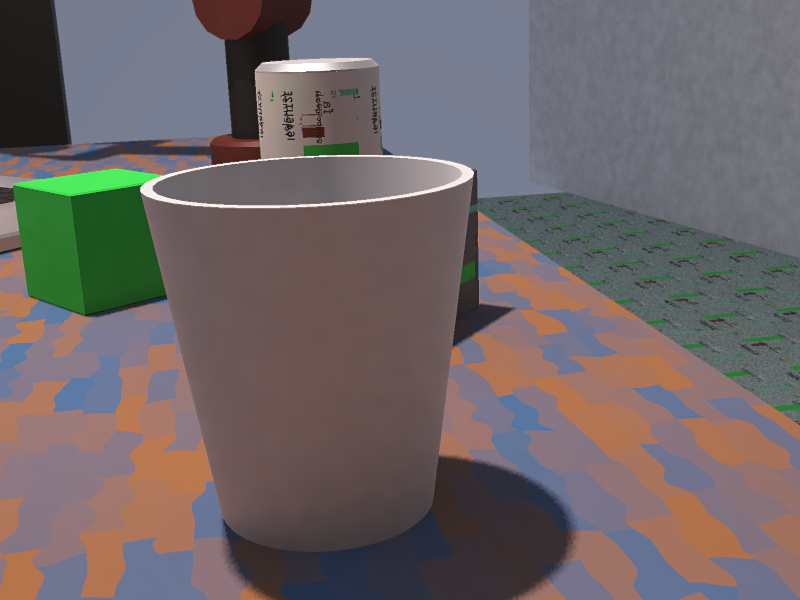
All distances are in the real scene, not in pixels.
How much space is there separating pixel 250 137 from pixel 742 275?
115.74 inches

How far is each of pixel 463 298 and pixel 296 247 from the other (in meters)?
0.238

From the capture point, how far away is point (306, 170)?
1.011 ft

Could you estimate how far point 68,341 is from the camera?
450mm

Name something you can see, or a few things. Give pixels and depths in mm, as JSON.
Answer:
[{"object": "cup", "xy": [316, 335], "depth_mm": 240}]

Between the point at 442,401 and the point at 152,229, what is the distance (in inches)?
3.50

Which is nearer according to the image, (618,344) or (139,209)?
(618,344)

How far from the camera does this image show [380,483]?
10.29 inches

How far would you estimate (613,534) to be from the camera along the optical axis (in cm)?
26.8

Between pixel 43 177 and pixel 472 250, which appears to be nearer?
pixel 472 250

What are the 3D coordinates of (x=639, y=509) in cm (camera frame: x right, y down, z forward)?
(6.6, 5.8, 28.1)

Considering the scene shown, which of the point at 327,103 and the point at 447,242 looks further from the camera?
the point at 327,103

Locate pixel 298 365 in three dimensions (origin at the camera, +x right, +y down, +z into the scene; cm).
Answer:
(-2.4, 1.6, 24.3)

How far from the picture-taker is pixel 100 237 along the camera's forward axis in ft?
1.596

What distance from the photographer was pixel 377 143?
60.4cm

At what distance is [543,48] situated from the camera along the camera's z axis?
17.262ft

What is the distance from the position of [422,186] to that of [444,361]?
5.6 centimetres

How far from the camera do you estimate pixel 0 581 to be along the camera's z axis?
256 millimetres
